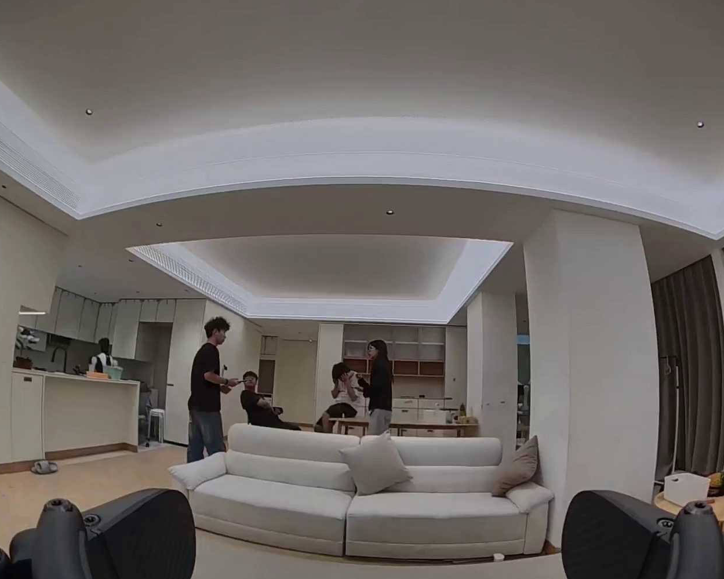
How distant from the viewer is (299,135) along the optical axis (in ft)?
6.813

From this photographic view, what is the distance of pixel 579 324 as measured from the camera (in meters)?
1.783

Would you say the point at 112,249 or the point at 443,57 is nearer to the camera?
the point at 443,57

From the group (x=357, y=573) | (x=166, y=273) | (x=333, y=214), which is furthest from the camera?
(x=166, y=273)

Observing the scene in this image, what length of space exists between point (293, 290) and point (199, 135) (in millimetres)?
3761

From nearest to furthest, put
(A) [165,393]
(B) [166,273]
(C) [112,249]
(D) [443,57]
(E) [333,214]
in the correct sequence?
(D) [443,57] < (E) [333,214] < (C) [112,249] < (B) [166,273] < (A) [165,393]

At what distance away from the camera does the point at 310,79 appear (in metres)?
1.641

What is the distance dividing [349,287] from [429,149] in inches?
133.57

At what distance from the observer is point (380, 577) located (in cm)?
81.4

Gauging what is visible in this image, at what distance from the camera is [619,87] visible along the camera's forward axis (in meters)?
1.294

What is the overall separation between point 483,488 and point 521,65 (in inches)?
110.33

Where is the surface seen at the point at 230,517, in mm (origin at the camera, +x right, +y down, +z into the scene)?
(-931, 1510, 1757)

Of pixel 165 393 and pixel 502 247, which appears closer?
pixel 502 247

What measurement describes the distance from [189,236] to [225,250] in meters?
1.196

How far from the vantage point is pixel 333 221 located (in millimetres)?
2529

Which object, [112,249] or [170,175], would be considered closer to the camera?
[170,175]

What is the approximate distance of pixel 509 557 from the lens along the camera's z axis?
146.6 centimetres

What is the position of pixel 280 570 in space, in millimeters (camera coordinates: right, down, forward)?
(-298, 939, 819)

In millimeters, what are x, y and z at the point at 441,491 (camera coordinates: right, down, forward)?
(586, 1492, 2078)

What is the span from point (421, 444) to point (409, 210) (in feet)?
5.888

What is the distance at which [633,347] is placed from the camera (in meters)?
1.692

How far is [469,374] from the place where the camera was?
166.78 inches

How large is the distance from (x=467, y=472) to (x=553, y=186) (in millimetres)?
2209
